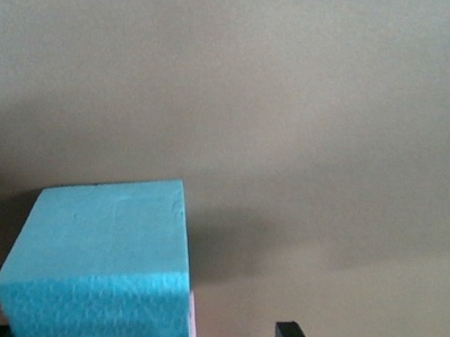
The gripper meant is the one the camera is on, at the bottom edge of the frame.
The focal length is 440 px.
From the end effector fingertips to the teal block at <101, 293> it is 39 mm.
